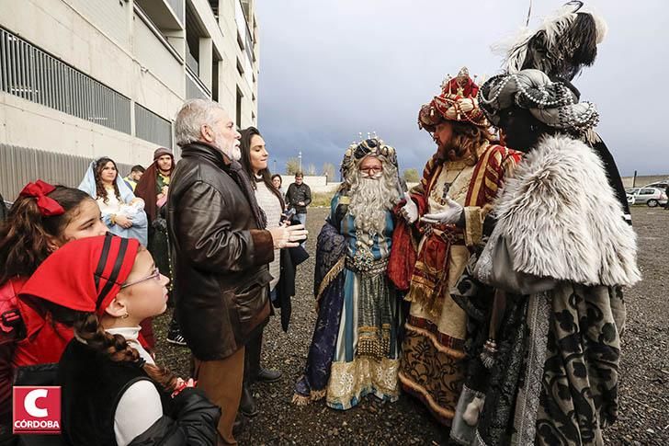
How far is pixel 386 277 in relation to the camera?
8.86 feet

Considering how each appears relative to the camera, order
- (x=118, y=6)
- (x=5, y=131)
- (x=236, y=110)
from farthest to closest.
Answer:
(x=236, y=110), (x=118, y=6), (x=5, y=131)

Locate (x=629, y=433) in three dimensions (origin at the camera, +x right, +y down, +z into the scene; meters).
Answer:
(2.18, 1.56, 2.49)

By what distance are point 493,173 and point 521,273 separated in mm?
888

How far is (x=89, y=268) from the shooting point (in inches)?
44.2

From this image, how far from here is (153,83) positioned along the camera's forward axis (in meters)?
9.17

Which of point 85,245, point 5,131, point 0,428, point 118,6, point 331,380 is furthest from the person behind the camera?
point 118,6

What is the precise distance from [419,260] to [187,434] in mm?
1836

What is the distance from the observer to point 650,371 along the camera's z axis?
3.39 m

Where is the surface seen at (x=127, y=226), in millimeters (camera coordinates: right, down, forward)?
(-2580, 46, 4180)

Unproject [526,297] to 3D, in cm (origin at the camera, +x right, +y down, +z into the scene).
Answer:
(90, 35, 157)

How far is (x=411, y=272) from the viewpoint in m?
2.60

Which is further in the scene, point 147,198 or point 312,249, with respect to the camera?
point 312,249

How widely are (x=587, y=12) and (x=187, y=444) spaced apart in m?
2.65

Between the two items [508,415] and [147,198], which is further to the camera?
[147,198]

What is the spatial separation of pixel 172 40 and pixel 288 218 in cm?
1176

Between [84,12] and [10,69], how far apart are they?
2276 mm

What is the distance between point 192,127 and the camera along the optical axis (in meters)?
1.92

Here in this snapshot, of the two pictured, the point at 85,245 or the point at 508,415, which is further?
the point at 508,415

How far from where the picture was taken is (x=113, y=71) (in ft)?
23.0

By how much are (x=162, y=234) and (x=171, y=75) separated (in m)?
7.99

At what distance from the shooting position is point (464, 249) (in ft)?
7.44

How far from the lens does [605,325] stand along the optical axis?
139 centimetres
